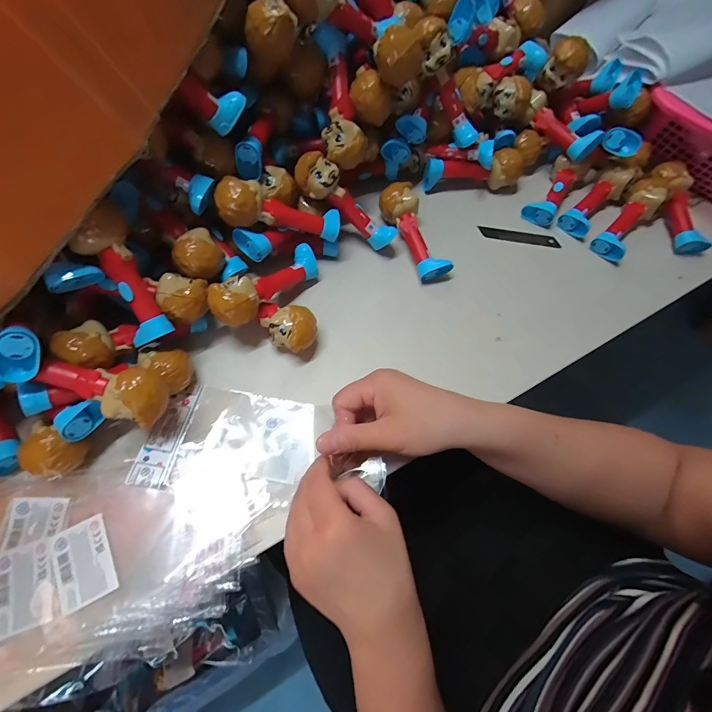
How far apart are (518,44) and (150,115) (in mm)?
432

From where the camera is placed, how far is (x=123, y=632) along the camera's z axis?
27.3 cm

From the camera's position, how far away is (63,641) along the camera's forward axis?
10.48 inches

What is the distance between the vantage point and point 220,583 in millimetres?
289

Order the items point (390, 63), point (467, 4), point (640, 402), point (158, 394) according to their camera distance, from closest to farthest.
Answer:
point (158, 394)
point (390, 63)
point (467, 4)
point (640, 402)

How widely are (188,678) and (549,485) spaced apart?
0.54 m

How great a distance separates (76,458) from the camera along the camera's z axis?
306 mm

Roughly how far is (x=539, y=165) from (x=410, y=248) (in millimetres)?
256

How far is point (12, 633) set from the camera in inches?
10.41

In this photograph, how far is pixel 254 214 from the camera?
352 mm

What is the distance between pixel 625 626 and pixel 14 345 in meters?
0.50

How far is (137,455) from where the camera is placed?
1.040ft

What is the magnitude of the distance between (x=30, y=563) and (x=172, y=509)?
0.10m

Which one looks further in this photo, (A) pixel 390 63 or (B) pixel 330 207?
(B) pixel 330 207

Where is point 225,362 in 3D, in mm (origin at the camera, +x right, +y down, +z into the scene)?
(-135, 7, 377)

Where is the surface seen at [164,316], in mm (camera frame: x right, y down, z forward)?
(-167, -34, 319)

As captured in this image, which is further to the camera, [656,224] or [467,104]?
[656,224]

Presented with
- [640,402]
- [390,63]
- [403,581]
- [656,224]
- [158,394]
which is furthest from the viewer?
[640,402]

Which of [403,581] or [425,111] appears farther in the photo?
[425,111]

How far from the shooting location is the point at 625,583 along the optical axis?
1.071ft

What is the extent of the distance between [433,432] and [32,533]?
32.6 centimetres

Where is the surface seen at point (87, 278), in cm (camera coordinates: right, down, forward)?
(-21.8, -6.3, 29.5)

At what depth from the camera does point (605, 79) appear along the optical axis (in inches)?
18.02
